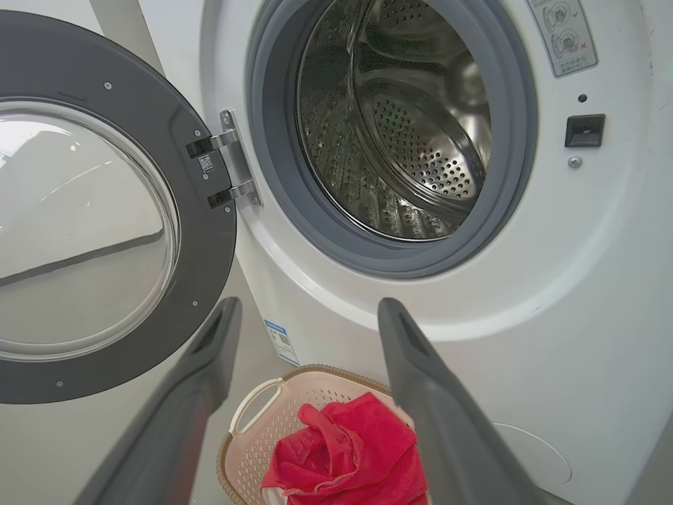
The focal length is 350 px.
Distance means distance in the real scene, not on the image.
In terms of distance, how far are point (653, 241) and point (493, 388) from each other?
0.211 m

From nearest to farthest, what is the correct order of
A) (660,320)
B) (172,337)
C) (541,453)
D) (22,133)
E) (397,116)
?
(660,320) → (22,133) → (541,453) → (172,337) → (397,116)

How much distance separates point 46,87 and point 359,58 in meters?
0.431

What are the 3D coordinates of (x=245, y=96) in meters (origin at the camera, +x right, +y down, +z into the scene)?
(-0.109, -0.185, 0.395)

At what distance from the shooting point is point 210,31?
0.365 metres

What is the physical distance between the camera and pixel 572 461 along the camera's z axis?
14.28 inches

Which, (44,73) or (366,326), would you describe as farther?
(366,326)

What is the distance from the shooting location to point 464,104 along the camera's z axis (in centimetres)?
52.7

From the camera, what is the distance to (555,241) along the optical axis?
11.11 inches

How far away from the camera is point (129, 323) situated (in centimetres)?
41.2

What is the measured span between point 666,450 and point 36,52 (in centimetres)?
66.5

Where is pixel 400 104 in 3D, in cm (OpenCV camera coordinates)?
(10.4, -24.3, 57.4)

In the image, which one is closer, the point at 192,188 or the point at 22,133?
the point at 22,133

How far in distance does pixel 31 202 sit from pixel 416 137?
0.547m

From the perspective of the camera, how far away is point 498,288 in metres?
0.335

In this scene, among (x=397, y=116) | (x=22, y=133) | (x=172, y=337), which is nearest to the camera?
(x=22, y=133)

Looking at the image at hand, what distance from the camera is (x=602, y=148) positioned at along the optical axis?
23.6 centimetres

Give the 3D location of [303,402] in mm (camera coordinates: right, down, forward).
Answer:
(-49, 225, 508)

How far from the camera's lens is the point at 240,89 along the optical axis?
39.3cm

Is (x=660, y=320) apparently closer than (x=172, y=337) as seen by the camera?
Yes

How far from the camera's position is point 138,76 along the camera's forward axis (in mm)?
346

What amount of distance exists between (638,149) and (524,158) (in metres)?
0.065

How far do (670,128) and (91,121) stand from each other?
1.527 feet
